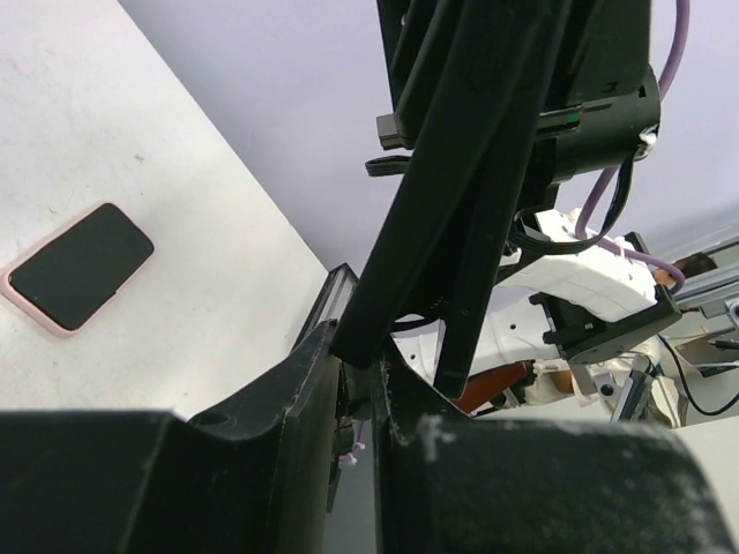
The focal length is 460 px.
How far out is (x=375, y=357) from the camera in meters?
0.114

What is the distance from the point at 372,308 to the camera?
0.366 feet

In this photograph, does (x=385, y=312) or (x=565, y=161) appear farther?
(x=565, y=161)

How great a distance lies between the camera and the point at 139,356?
448 millimetres

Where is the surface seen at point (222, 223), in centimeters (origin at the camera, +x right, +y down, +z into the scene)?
(-20.0, -8.1, 62.5)

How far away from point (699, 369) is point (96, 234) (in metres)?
0.773

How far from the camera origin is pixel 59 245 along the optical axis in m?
0.412

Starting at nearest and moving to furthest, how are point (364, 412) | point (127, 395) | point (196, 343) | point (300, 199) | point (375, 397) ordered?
point (375, 397) → point (127, 395) → point (196, 343) → point (364, 412) → point (300, 199)

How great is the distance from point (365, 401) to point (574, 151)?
405 millimetres

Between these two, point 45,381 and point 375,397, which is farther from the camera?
point 45,381

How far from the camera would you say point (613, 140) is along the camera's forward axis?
223 mm

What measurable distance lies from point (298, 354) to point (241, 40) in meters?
0.696

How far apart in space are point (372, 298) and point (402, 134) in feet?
0.189

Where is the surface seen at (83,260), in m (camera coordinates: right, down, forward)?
(-0.268, -0.021, 0.426)

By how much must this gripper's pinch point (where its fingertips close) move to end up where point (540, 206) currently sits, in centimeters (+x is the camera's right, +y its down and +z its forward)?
(11.0, -6.3, 12.3)

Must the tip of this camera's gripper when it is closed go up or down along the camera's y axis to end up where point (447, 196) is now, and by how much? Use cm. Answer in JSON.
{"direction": "up", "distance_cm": 3.6}

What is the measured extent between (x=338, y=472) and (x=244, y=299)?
0.892 feet

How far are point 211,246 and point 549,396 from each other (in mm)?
1414

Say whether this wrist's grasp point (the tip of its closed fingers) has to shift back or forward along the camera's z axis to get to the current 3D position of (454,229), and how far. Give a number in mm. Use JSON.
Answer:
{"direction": "back", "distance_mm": 35}

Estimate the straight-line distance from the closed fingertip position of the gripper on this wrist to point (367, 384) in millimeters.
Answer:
411

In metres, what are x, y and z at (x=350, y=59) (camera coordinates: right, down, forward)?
(-0.025, -0.330, 0.668)

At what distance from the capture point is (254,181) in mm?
728

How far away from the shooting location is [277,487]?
6.1 cm

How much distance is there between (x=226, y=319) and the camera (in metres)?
0.565

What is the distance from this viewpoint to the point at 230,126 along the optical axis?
746 mm

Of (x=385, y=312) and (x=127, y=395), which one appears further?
(x=127, y=395)

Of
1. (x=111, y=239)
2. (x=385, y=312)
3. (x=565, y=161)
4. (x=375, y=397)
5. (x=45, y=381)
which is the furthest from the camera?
(x=111, y=239)
